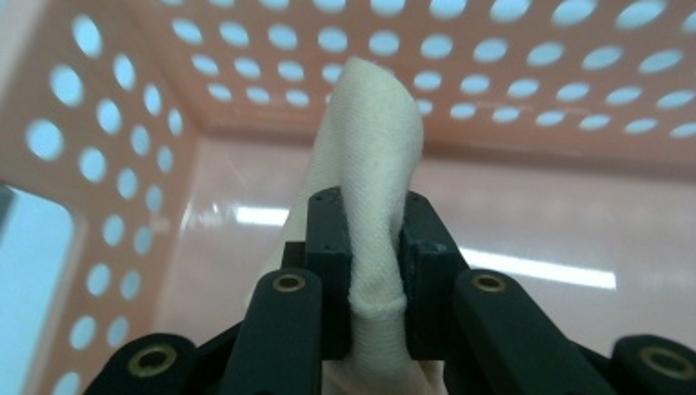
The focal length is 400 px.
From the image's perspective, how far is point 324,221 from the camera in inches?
3.38

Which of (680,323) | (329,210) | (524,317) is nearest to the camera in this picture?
(524,317)

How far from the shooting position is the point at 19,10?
0.088 meters

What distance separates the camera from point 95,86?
10.5 cm

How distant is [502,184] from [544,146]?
21 mm

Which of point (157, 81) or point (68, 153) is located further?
point (157, 81)

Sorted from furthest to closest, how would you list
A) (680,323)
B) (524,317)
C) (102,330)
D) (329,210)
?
(680,323) > (102,330) > (329,210) > (524,317)

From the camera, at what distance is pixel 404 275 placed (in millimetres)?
80

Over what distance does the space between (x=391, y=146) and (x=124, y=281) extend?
98mm

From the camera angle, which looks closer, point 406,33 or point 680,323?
point 406,33

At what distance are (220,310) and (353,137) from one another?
0.091 metres

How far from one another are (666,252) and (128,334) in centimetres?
19.1

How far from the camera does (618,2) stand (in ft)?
0.311

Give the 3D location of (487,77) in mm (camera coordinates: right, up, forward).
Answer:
(43, 37, 123)

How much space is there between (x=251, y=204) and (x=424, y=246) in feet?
0.315

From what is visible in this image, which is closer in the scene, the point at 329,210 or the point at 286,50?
the point at 329,210

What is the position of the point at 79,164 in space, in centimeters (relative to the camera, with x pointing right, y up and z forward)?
(-7.3, 0.9, 10.3)

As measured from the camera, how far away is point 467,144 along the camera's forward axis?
15.9 centimetres

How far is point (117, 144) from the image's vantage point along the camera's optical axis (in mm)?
116

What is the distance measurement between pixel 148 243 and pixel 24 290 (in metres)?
0.064

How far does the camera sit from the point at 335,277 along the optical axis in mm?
74

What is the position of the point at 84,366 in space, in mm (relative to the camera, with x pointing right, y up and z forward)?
(-76, -49, 110)

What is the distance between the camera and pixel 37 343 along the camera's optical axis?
0.099 meters
